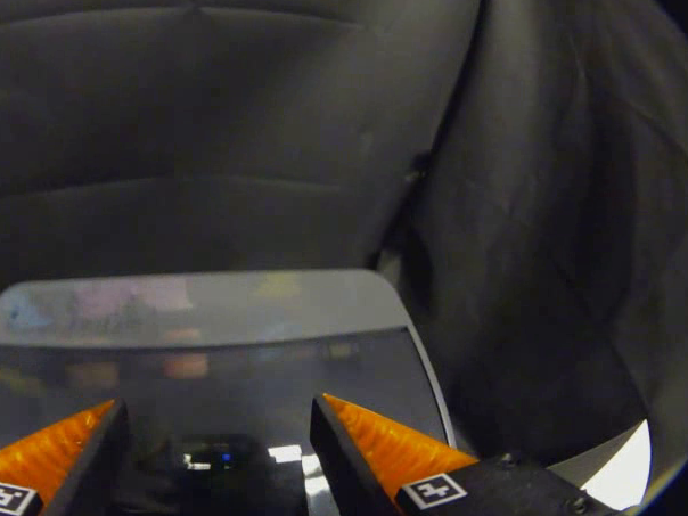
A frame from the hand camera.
The point at <273, 187> is how far from the point at <49, 194>, in mm? 429 mm.
What's the additional depth of the point at <385, 3> compared with the point at <119, 70>, in mm? 105 mm.
From where this photo was taken, how far away is the point at <486, 120>, in mm? 684 mm.
How far does the point at <273, 187> lie from the point of view of this shot, in mm? 715 mm.
Pick the farther one: the point at <49, 194> or the point at <41, 25>. The point at <49, 194>.
Where along the depth axis is the point at <254, 65>, counting from the camera, in mm? 515 mm.
